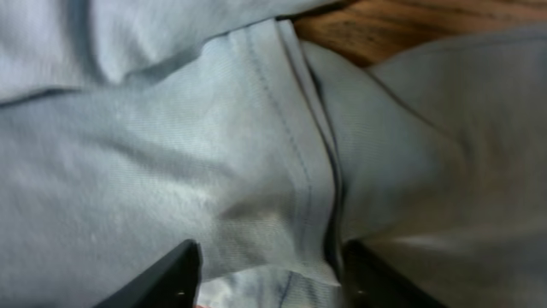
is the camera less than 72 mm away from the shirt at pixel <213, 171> no
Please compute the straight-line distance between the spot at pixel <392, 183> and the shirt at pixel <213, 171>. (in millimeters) Around 62 mm, point to point.
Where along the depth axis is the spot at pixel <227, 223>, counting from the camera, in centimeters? Approximately 10.4 cm.
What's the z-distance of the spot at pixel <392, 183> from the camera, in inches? I'd estimate 3.5 in.
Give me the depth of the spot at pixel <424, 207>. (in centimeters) Looks like 9.1 cm.
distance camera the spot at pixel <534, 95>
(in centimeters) 7.4 cm or so.
